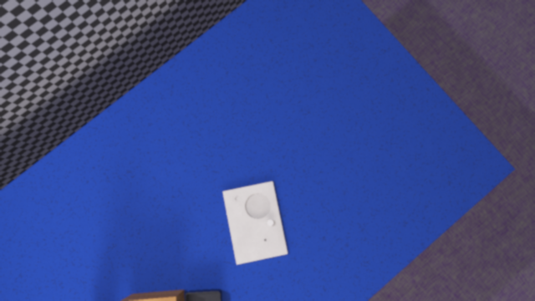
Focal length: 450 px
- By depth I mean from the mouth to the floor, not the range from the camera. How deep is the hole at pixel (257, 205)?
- 4 mm.
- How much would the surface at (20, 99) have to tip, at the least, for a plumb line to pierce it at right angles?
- 90°.
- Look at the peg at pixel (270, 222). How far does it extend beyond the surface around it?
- 8 mm.
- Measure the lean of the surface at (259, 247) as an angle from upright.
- 90°.
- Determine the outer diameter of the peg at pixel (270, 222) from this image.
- 12 mm.
